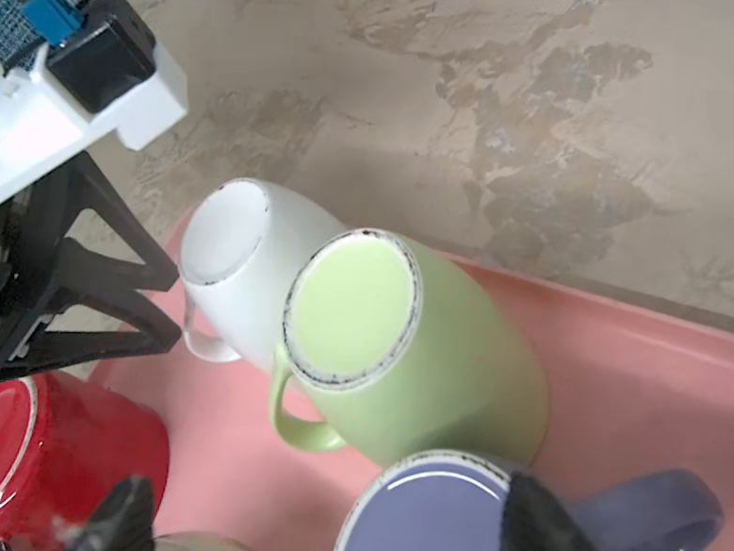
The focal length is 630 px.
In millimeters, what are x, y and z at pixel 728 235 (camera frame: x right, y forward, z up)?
(155, 285, 19)

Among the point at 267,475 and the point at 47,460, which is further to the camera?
the point at 267,475

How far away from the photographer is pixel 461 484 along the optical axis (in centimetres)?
20.6

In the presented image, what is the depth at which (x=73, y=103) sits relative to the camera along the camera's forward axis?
0.213 meters

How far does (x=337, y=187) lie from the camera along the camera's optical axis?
0.411 metres

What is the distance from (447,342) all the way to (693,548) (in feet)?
0.305

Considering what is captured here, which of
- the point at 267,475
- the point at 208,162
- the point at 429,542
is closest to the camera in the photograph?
the point at 429,542

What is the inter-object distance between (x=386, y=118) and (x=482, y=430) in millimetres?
228

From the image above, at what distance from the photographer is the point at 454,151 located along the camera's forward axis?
14.81 inches

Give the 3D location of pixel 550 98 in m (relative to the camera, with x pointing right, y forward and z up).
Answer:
(0.104, 0.358, 0.096)

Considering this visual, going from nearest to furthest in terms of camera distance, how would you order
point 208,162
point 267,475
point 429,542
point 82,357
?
point 429,542
point 82,357
point 267,475
point 208,162

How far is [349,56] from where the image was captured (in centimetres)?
46.3

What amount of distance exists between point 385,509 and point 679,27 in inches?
11.04

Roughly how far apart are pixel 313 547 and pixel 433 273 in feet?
0.512

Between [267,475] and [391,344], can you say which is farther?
[267,475]

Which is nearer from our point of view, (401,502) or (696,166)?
(401,502)

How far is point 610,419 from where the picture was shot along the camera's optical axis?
27.7 centimetres

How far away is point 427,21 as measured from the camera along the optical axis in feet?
1.432

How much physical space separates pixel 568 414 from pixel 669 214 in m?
0.098

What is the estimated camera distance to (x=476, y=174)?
36.2 cm

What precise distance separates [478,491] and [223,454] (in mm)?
198

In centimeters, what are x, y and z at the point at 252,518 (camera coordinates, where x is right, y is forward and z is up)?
(-5.8, 33.9, -10.9)

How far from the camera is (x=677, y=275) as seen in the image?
289 millimetres
